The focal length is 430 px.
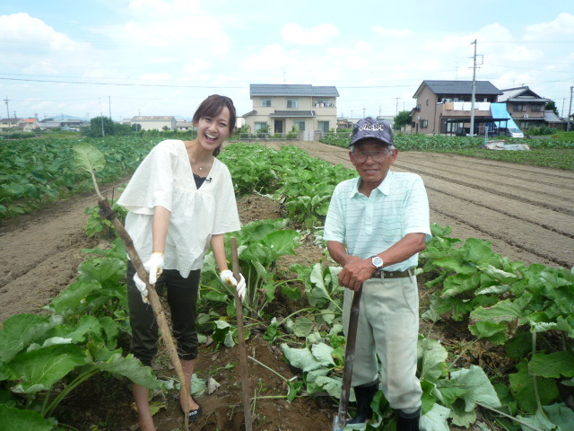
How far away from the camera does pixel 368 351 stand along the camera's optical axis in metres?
2.33

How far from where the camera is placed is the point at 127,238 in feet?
5.43

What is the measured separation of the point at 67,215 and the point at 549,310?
871cm

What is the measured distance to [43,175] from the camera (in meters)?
9.30

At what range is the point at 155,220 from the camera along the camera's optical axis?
2053 millimetres

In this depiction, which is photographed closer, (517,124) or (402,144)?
(402,144)

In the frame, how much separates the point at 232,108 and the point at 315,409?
186 centimetres

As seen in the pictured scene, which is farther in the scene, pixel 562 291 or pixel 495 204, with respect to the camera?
pixel 495 204

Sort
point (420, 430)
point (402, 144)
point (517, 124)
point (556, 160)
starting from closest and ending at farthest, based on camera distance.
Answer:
point (420, 430), point (556, 160), point (402, 144), point (517, 124)

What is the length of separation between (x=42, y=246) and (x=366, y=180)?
5.98 m

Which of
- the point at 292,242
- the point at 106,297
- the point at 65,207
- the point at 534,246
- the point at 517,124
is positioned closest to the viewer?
the point at 106,297

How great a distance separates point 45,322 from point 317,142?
136 feet

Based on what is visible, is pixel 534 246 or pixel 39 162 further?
pixel 39 162

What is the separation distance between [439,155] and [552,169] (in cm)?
961

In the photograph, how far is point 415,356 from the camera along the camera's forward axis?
7.14ft

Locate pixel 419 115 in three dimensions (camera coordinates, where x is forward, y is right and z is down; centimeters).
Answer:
(5725, 1777, -1343)

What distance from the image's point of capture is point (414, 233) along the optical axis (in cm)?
197

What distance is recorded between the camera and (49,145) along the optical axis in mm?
20438

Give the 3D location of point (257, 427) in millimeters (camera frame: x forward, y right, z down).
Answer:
(2418, -165, 1203)

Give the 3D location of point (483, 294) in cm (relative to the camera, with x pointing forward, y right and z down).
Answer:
(337, 156, 63)

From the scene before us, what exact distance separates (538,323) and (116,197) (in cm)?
859

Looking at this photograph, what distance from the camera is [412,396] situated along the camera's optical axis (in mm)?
2143

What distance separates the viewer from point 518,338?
2.86m
